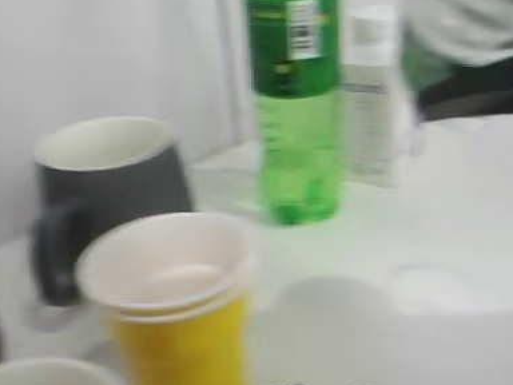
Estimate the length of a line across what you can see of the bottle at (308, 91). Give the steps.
Actual span ≈ 5.5 cm
Endpoints: (257, 93), (340, 91)
Span in pixels = sqrt((340 - 257)^2 + (93 - 91)^2) = 83 px
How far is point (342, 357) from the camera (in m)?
0.35
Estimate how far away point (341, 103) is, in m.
0.45
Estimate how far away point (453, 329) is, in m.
0.37
